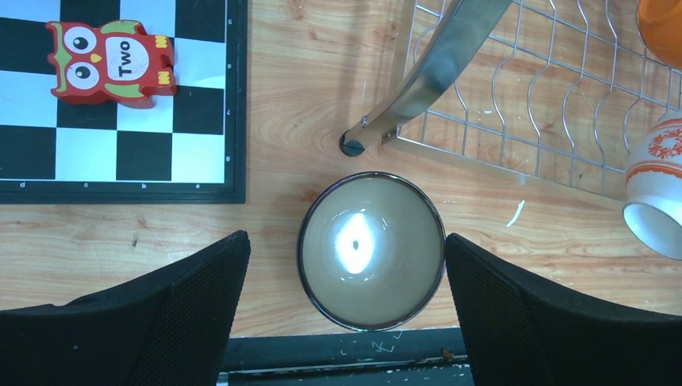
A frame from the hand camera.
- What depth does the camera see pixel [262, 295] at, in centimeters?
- 27.9 cm
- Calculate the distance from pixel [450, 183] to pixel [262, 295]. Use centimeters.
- 19.7 cm
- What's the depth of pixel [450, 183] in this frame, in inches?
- 13.0 in
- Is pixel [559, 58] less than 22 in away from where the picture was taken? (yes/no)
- yes
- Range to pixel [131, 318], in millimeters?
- 69 mm
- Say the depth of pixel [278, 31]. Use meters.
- 0.294 m
